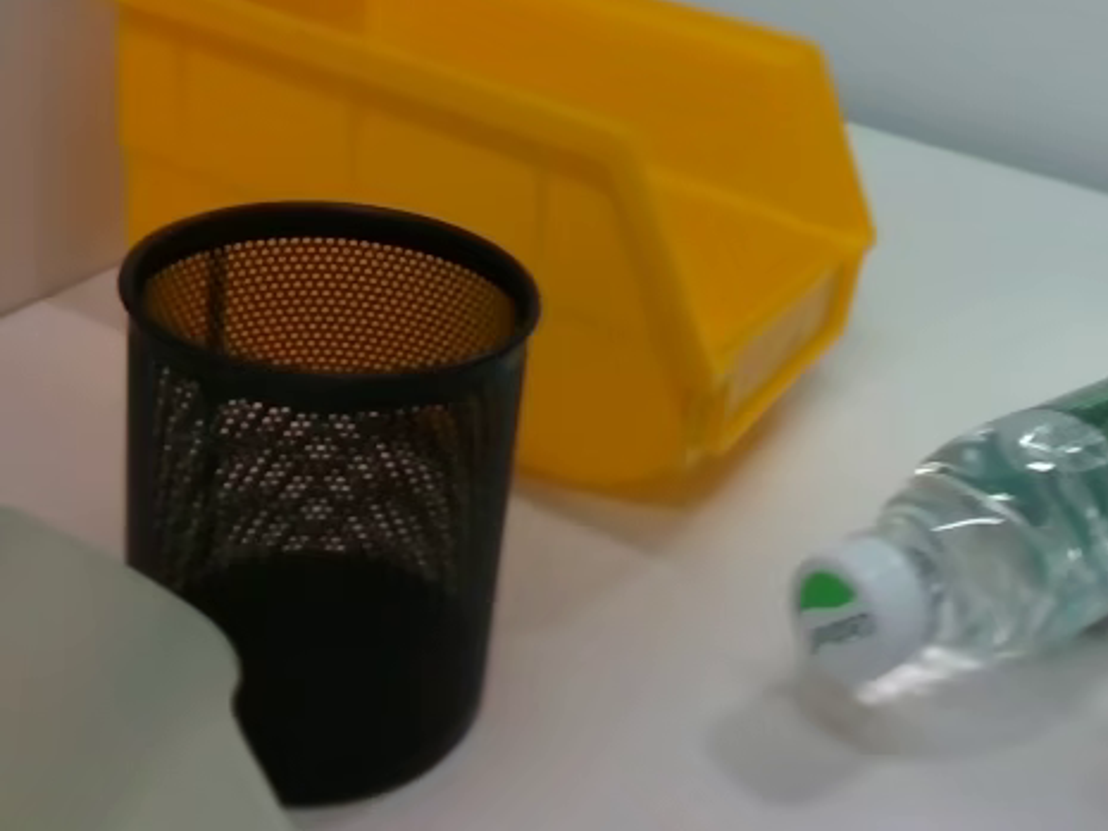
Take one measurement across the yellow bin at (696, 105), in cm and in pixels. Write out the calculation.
Physical span ≈ 23.8 cm
Edges: (120, 92), (846, 310)
Span in the image = √((846 - 120)² + (310 - 92)²) = 758 px
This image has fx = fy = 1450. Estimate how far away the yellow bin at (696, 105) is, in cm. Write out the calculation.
Distance from the camera = focal length × physical span / span in the image = 1450 × 23.8 / 758 = 45.5 cm
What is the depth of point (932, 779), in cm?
34.7
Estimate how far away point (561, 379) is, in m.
0.409
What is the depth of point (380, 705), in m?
0.303
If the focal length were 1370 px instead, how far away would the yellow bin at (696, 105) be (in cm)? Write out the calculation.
Distance from the camera = focal length × physical span / span in the image = 1370 × 23.8 / 758 = 43.0 cm
